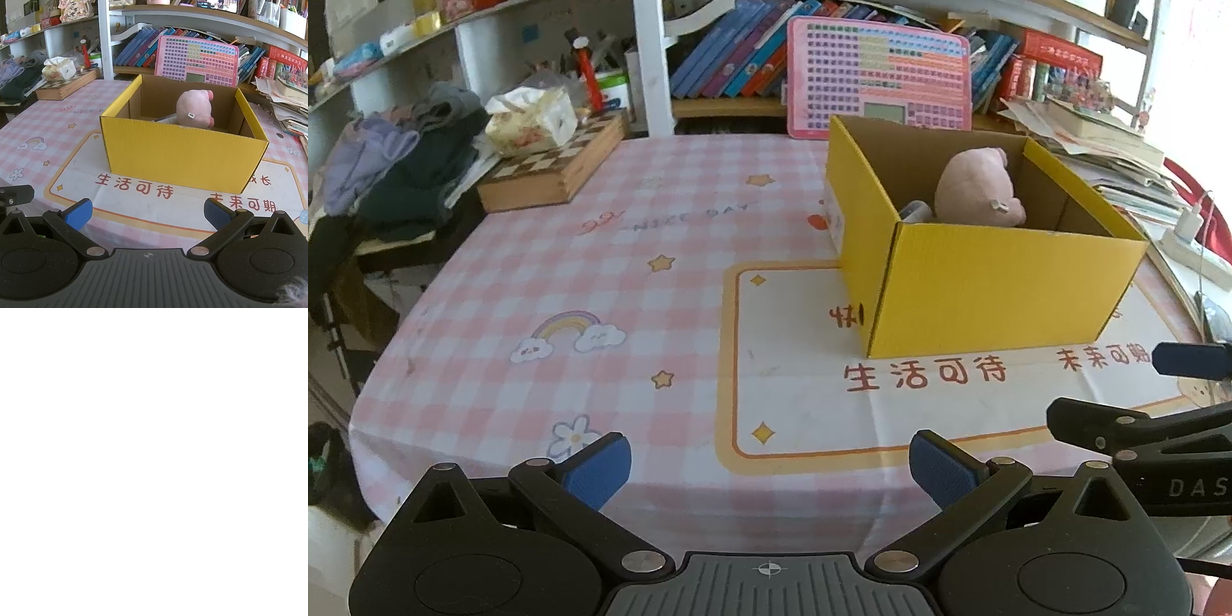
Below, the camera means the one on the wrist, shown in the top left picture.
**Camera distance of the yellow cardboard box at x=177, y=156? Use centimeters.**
25.7 centimeters

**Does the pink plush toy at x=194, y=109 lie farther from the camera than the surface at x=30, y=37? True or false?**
False

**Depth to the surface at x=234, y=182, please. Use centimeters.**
27.1 centimeters

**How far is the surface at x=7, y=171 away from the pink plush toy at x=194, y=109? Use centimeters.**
42.8 centimeters

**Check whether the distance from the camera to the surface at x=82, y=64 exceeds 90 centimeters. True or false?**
False

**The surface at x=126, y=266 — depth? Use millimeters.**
45 millimeters

